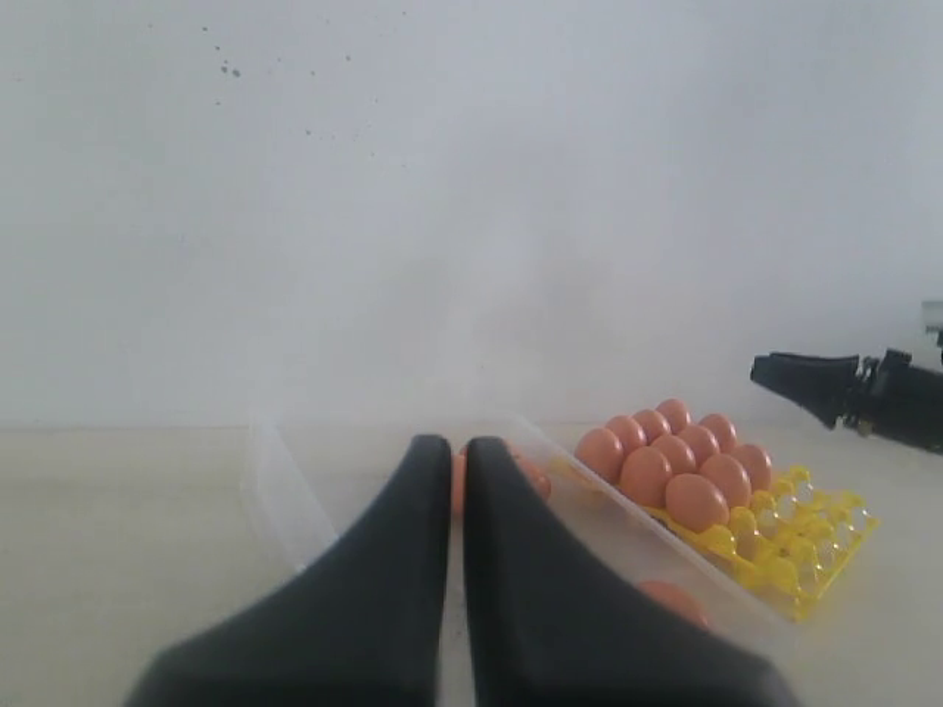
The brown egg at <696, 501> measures 4.5 centimeters across.
